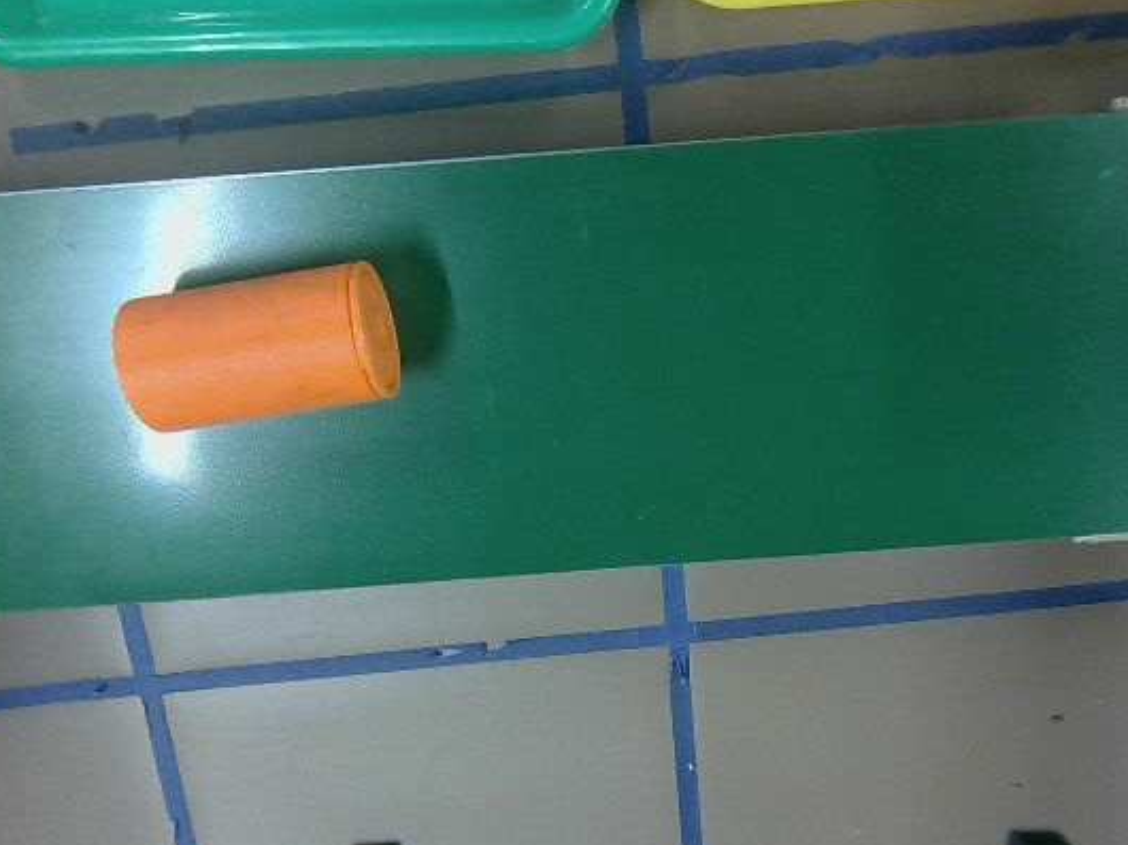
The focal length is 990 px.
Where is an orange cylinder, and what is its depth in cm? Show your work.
Pixel: (296, 341)
Edges: (118, 372), (394, 326)
Size in pixels = √((394 - 118)² + (372 - 326)²) = 280 px
Physical size ≈ 8.9 cm
Depth = focal length · physical size / size in pixels = 990 · 8.9 / 280 = 31.5 cm
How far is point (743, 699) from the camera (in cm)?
46.3
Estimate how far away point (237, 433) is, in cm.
35.6
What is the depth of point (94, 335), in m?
0.347
